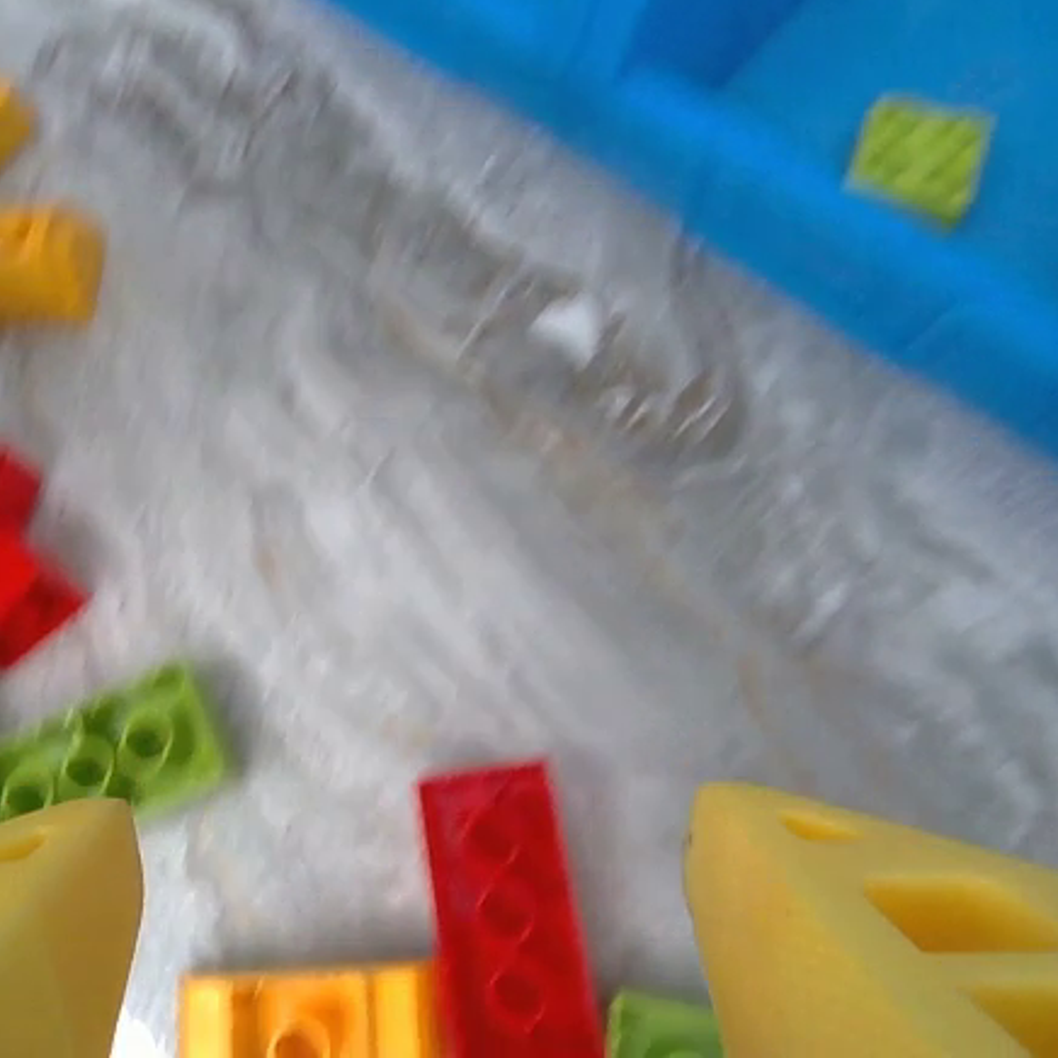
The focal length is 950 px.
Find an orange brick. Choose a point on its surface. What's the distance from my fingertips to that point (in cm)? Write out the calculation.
Where the fingertips would meet: pixel (412, 835), depth: about 9.3 cm
Orange brick: pixel (306, 1015), depth: about 20.8 cm
Ahead = object depth - fingertip depth = 20.8 - 9.3 = 11.5 cm
Right of the fingertips: about -2.2 cm
Down from the fingertips: about 8.4 cm
Total distance = sqrt(ahead^2 + right^2 + down^2) = sqrt(11.5^2 + (-2.2)^2 + 8.4^2) = 14.4 cm
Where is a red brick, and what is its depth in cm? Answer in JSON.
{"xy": [508, 903], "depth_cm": 21.0}
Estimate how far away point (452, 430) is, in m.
0.27
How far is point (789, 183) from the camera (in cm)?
22.7
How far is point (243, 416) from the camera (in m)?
0.28
